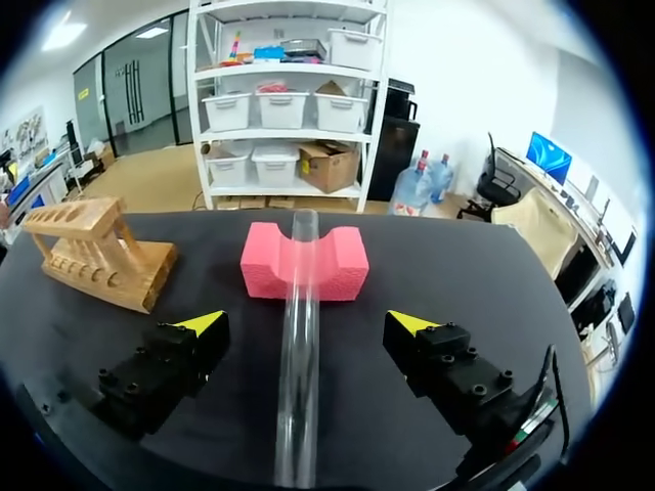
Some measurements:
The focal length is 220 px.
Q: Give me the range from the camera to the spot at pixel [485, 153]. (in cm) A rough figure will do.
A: ~168 cm
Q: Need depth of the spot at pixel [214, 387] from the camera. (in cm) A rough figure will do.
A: ~10 cm
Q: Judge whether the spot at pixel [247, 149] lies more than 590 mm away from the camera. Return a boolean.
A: true
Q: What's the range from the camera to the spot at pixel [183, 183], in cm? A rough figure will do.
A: ~180 cm
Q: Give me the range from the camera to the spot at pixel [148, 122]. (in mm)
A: ~2346 mm
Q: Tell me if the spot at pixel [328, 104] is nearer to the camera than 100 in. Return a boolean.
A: true
